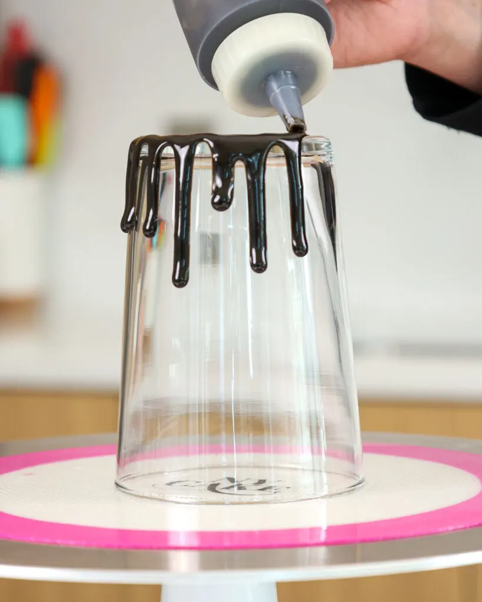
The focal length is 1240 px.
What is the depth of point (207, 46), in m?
0.461
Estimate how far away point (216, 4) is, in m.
0.450
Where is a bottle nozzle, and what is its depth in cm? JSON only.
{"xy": [286, 99], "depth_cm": 45.3}
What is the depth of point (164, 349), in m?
0.438
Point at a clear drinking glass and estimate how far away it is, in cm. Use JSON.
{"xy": [239, 350], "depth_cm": 42.6}
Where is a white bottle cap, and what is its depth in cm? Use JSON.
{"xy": [271, 58], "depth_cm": 44.6}
